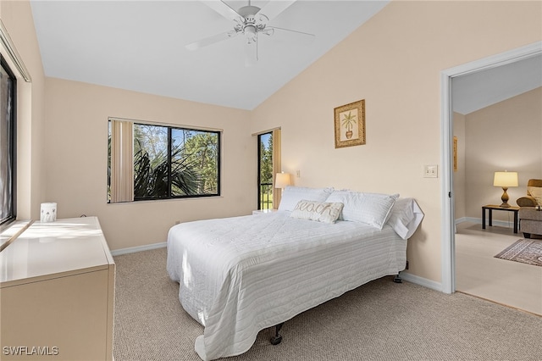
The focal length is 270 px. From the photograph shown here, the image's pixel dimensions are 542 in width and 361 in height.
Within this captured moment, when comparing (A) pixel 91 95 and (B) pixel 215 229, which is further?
(A) pixel 91 95

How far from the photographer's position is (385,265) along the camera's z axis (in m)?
2.62

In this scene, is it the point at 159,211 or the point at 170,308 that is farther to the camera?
the point at 159,211

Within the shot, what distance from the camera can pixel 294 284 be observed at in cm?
189

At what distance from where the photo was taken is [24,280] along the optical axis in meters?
0.95

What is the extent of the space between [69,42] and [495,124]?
7.47 metres

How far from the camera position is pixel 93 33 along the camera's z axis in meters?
2.84

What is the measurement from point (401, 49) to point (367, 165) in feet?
4.40

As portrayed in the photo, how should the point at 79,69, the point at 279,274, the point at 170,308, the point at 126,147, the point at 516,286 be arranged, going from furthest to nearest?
the point at 126,147 → the point at 79,69 → the point at 516,286 → the point at 170,308 → the point at 279,274

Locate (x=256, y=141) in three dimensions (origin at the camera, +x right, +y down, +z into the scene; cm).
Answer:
(-30, -77, 538)

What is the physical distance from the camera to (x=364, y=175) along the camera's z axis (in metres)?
3.36

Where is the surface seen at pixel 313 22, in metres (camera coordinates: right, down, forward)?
(0.50, -1.85, 3.16)

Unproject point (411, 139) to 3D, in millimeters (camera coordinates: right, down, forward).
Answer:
(1519, -445, 2920)

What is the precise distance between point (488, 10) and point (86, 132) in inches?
185

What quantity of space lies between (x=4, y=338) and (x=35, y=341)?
9 centimetres

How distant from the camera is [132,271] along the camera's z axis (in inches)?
126

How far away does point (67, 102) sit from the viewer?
354 cm

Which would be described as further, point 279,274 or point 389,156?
point 389,156

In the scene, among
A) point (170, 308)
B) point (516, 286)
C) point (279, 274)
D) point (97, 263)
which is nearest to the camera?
point (97, 263)

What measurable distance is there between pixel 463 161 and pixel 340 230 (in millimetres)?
5450

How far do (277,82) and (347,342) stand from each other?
3.76 m

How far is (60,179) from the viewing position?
3.51 metres

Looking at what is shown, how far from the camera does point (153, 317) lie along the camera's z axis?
2.18 meters
